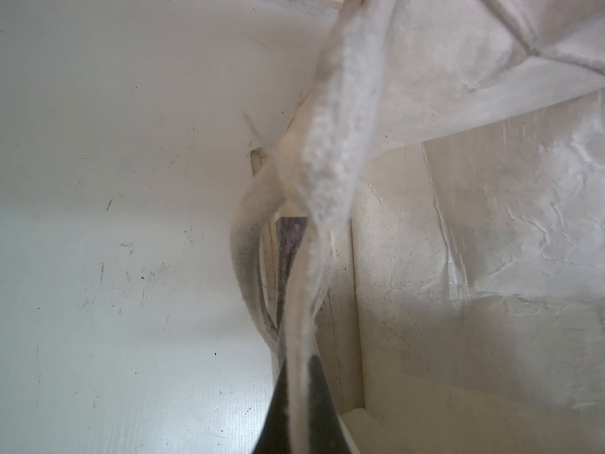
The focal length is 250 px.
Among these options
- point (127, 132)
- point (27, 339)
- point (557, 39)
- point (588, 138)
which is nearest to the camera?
point (557, 39)

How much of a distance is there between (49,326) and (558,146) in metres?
0.42

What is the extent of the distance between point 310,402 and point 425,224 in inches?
7.97

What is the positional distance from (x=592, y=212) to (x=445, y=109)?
4.33 inches

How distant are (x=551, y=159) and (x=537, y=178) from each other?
0.01 metres

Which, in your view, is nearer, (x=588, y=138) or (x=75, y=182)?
(x=588, y=138)

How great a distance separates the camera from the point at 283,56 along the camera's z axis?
1.253 feet

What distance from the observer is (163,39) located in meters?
0.33

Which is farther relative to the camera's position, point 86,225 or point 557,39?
point 86,225

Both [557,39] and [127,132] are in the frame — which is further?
[127,132]

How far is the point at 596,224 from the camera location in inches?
6.11

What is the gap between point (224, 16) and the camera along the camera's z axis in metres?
0.37

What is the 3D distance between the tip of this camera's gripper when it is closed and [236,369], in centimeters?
22.4

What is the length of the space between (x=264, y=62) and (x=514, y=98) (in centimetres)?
33.6

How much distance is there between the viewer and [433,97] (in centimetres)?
13.1

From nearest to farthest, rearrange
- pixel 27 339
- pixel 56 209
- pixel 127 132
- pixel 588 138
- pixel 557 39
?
pixel 557 39 → pixel 588 138 → pixel 27 339 → pixel 56 209 → pixel 127 132

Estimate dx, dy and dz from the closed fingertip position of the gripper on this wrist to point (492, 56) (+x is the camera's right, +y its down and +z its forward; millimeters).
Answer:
(78, -116, 8)

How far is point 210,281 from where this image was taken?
29.2 cm

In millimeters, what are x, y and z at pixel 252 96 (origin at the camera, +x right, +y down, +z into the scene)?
(-69, -171, 354)

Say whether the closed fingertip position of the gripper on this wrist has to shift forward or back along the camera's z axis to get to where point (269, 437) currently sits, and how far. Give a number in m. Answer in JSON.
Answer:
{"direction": "back", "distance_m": 0.026}

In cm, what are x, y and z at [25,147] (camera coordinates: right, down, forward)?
(-29.3, -7.9, 26.8)

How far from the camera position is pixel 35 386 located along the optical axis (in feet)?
0.77

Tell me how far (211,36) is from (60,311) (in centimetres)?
36.2

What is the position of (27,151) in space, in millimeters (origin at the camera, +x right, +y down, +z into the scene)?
(-291, -75, 268)

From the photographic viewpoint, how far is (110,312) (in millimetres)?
261

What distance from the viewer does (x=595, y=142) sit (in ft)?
0.43

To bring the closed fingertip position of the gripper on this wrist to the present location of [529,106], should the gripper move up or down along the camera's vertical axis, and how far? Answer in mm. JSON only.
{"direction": "up", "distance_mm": 111}
